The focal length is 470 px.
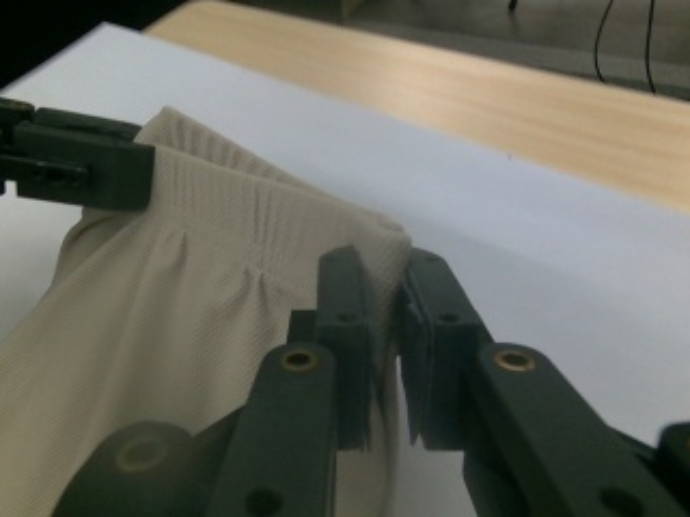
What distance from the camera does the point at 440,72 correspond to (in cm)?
32.4

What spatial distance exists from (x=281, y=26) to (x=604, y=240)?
12.98 inches

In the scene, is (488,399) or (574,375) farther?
(574,375)

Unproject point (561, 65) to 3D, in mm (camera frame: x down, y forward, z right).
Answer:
(-546, 1330, 612)

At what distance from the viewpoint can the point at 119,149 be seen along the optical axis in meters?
0.16

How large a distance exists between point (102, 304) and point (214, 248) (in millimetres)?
47

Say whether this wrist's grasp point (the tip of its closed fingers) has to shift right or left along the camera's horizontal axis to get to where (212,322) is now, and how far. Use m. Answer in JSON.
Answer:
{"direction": "left", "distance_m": 0.048}

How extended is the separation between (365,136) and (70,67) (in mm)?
287

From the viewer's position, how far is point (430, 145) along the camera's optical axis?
9.80 inches

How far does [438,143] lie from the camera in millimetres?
249

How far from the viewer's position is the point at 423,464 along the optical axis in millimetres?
153

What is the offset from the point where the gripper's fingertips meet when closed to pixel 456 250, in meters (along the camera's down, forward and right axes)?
(-0.010, 0.093, 0.042)

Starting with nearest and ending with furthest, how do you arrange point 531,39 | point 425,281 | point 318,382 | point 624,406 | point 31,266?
point 318,382, point 425,281, point 624,406, point 31,266, point 531,39

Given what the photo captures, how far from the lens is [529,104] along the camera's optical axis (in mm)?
288

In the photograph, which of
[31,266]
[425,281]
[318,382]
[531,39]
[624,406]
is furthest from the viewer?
[531,39]

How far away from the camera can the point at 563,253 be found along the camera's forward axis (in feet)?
0.64

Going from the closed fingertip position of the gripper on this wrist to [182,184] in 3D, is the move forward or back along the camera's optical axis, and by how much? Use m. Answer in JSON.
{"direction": "forward", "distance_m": 0.054}

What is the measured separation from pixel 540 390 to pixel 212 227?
0.407 ft

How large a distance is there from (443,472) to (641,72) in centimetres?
144.9

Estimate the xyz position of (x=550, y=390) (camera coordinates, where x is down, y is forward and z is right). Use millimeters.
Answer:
(18, 62, 27)

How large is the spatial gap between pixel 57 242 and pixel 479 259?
0.739 feet

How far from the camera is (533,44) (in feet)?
4.64

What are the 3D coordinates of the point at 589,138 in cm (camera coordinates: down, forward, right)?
(-6.7, 26.2, 13.6)

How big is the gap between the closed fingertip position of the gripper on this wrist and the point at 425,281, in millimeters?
23

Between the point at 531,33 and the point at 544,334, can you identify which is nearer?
the point at 544,334

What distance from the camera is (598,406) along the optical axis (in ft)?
0.52
